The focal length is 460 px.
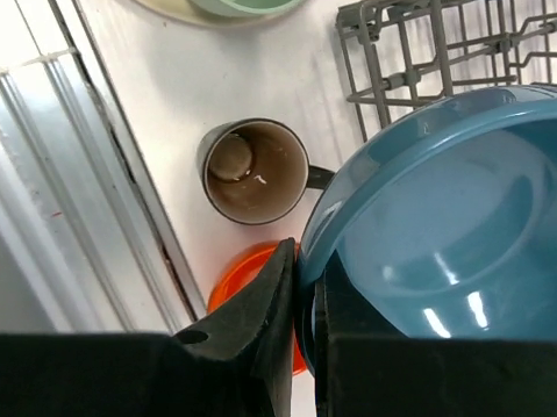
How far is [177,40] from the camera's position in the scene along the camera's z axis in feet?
1.083

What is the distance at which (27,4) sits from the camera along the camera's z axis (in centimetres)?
29.7

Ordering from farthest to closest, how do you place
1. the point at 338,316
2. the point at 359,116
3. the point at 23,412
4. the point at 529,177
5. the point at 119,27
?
the point at 359,116 → the point at 119,27 → the point at 529,177 → the point at 338,316 → the point at 23,412

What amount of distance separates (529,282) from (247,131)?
0.713 feet

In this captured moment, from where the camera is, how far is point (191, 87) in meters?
0.341

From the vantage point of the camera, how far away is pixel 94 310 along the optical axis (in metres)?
0.357

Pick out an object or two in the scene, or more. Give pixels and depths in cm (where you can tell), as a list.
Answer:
- dish rack (501, 1)
- blue-inside bowl (501, 222): 16.3 cm
- small brown mug (255, 171): 35.6 cm
- orange bowl (236, 275): 33.8 cm

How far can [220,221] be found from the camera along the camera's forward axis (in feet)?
1.226

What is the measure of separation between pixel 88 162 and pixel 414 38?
284 millimetres

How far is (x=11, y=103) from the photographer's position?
30.8 centimetres

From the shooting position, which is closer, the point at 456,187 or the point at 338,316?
the point at 338,316

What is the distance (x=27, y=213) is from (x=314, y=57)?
238 mm

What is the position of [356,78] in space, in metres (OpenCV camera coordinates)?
(0.067, -0.111, 0.383)

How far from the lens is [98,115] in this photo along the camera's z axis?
1.068ft

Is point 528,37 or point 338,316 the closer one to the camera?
point 338,316

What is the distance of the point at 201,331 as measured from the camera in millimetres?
80

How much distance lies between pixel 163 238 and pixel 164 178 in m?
0.049

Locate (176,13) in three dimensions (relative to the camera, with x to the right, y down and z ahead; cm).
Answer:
(-7.0, -13.5, 31.8)
